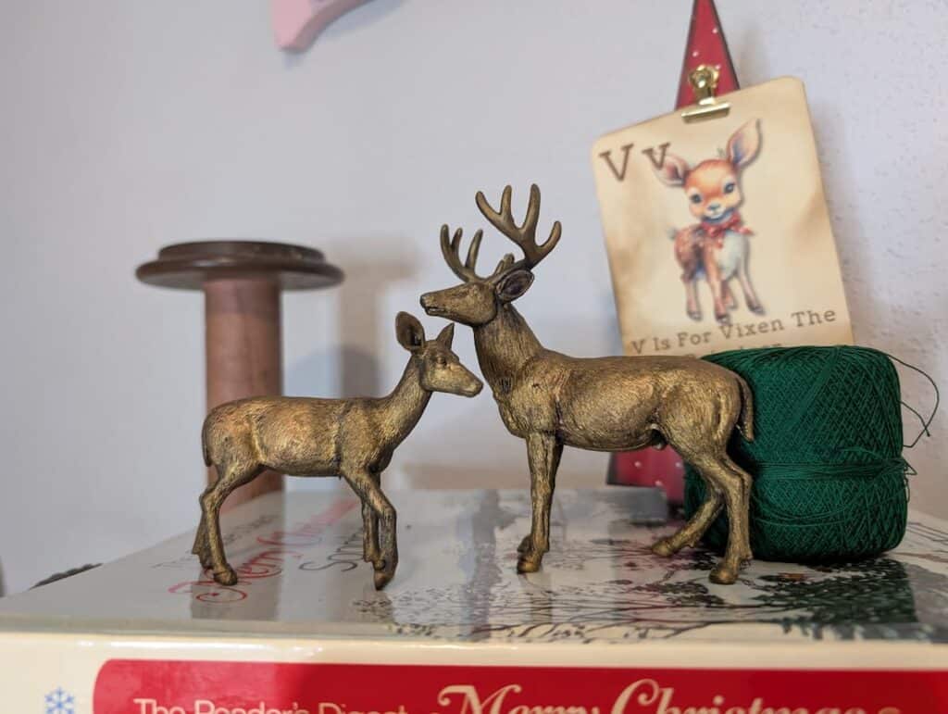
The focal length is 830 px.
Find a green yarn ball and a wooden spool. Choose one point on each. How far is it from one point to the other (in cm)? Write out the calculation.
Green yarn ball: pixel (817, 454), depth ≈ 19.8 cm
Wooden spool: pixel (242, 316), depth ≈ 29.0 cm
Offset in the image plane ≈ 16.8 cm
Depth offset = 29.0 - 19.8 = 9.2 cm
Straight-line distance = sqrt(offset in the image plane^2 + depth offset^2) = sqrt(16.8^2 + 9.2^2) = 19.2 cm
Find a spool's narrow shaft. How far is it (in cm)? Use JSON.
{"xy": [243, 356], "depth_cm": 29.1}
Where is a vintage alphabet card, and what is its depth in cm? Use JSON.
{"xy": [721, 229], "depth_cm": 25.2}
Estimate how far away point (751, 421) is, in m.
0.200
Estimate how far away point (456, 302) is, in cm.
20.7
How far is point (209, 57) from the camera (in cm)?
36.0
